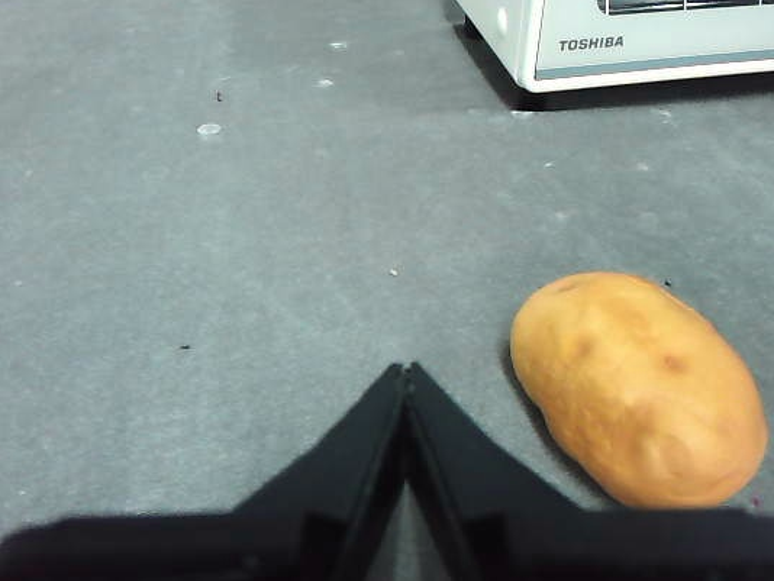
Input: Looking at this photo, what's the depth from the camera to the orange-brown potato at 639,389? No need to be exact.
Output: 19 centimetres
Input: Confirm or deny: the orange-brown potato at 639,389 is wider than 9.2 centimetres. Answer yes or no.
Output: No
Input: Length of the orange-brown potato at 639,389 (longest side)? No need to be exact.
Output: 9 centimetres
